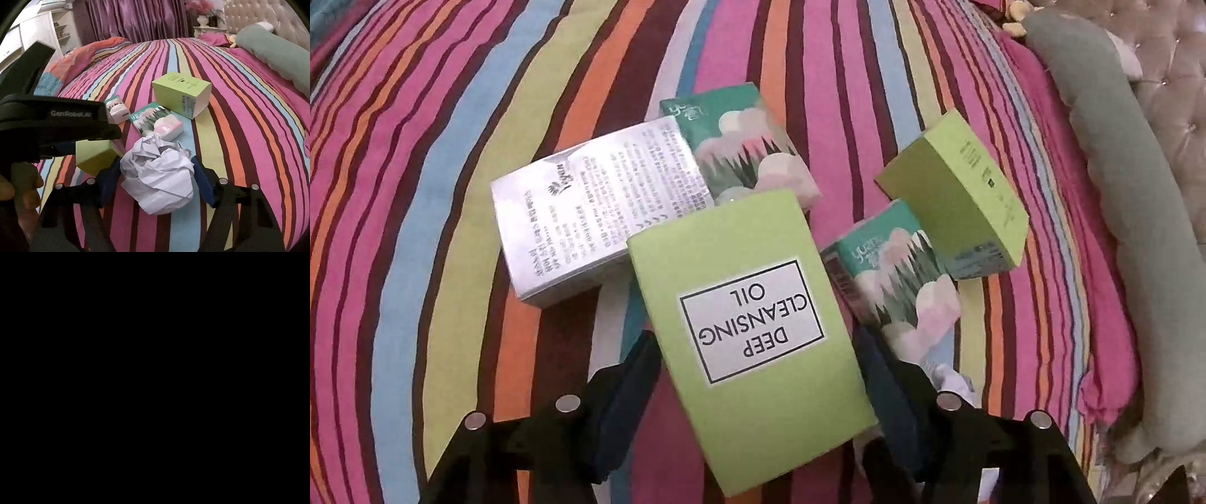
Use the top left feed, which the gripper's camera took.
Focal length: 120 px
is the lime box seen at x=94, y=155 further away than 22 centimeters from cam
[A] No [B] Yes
A
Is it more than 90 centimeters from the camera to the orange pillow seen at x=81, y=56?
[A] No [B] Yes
A
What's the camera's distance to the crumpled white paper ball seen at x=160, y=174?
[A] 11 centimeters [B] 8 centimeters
B
